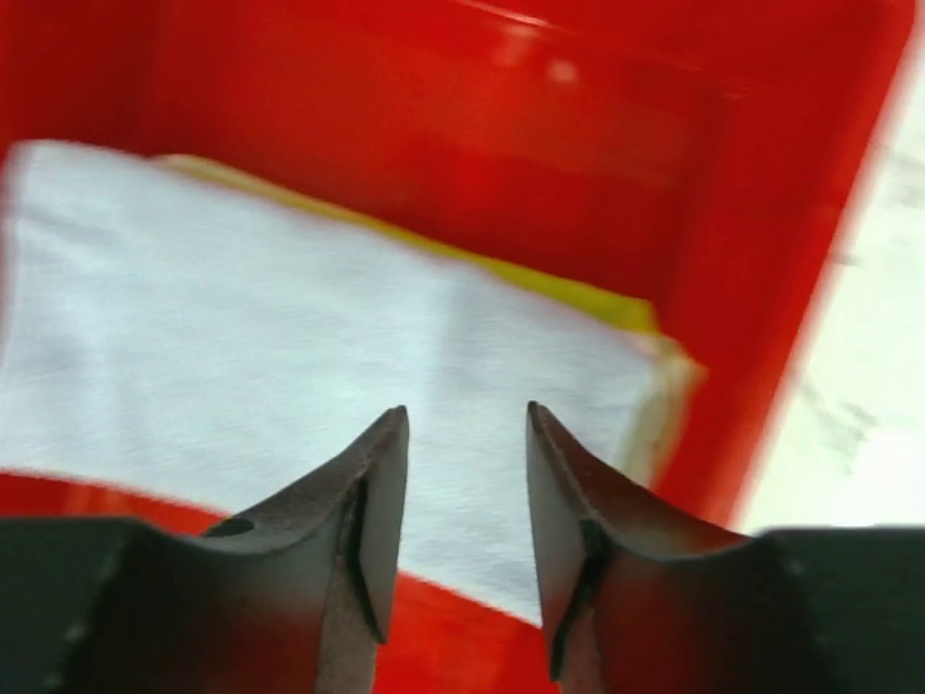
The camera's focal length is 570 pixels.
### Checking alignment with the towel at <210, 336>: does the arm go left or right?
left

### I need the approach-axis distance from the fingertips to the towel at <210, 336>. In cm, please.
5.8 centimeters

